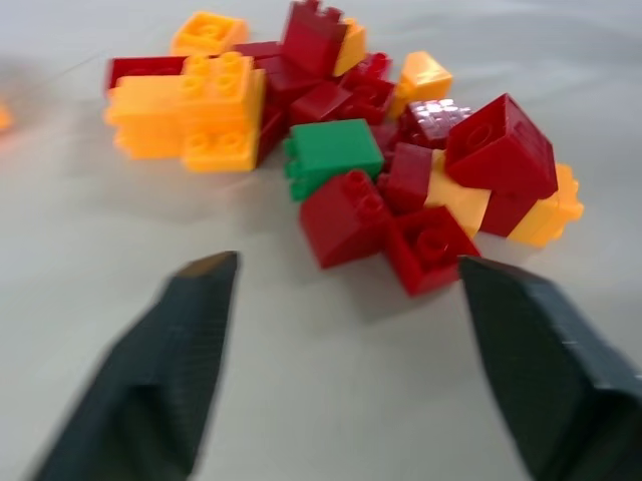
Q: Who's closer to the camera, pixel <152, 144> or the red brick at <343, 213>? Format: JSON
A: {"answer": "red brick at <343, 213>"}
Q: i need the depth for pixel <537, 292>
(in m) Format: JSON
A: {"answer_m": 0.073}
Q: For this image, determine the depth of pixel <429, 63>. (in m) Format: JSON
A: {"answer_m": 0.230}
